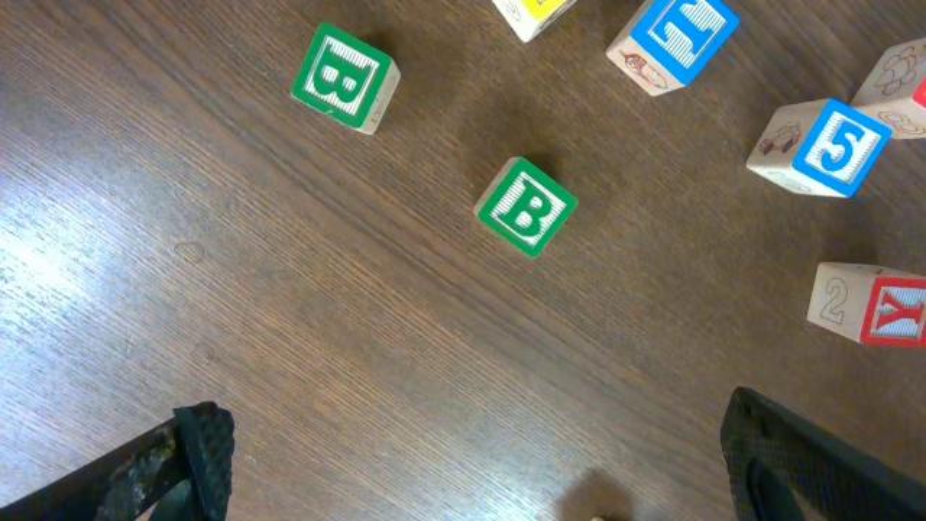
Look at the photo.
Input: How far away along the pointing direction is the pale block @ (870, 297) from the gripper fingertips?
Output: 3.9 inches
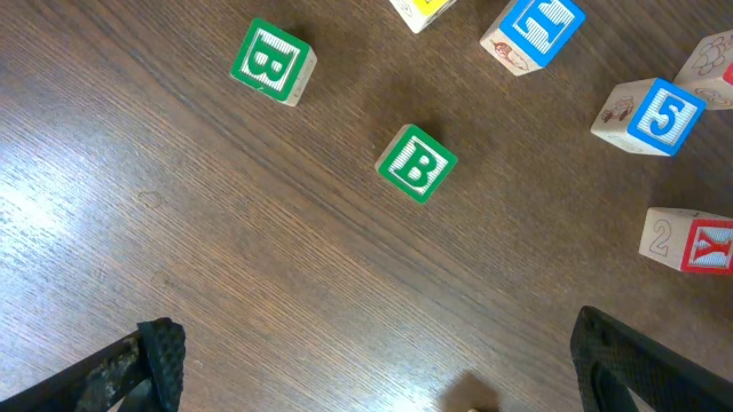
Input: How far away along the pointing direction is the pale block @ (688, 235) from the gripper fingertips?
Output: 4.0 inches
